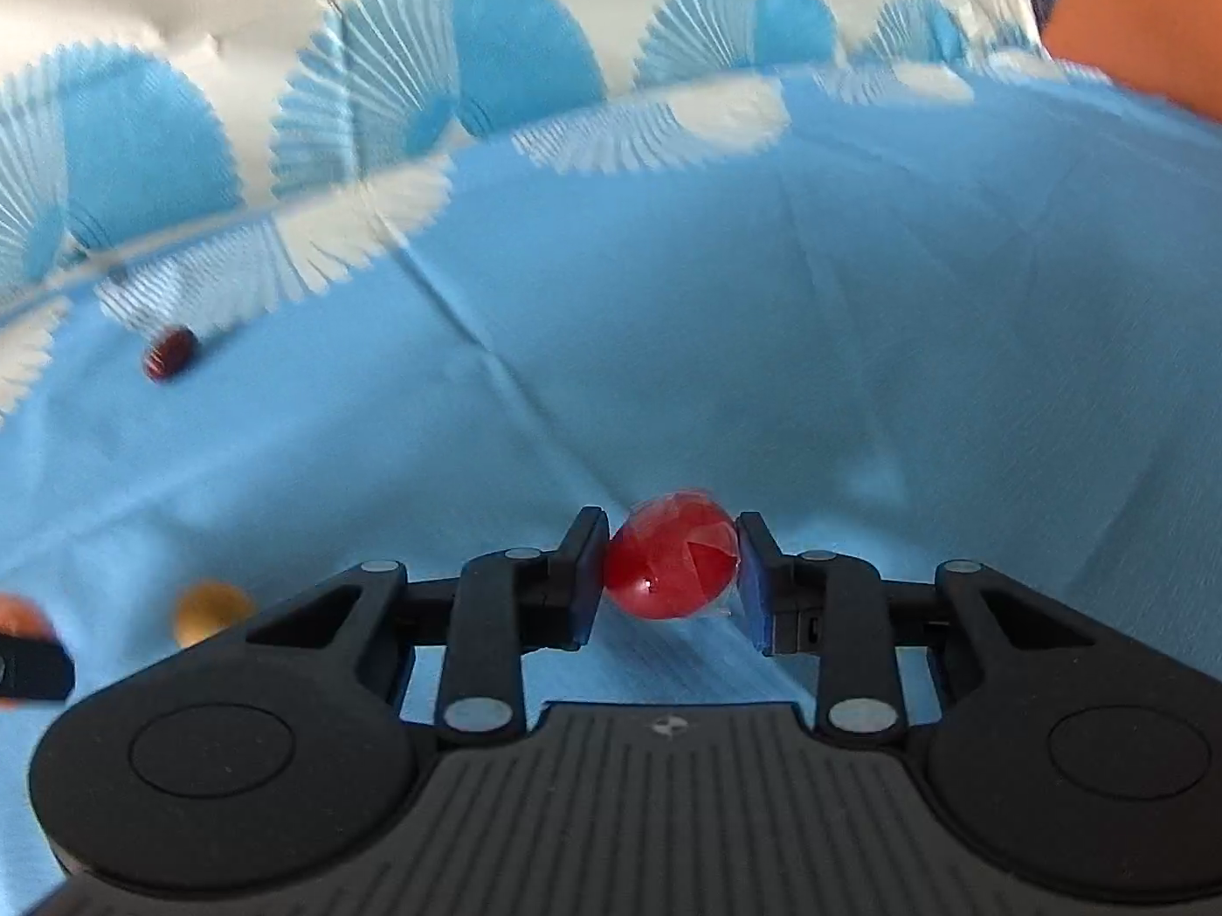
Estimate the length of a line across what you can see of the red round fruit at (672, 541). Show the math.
Actual size: about 2.6 cm
Opposite edges: (672, 493), (672, 619)
Size in the image = 619 - 493 = 126 px
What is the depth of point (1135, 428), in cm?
20.5
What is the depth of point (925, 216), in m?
0.351
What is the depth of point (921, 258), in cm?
31.2
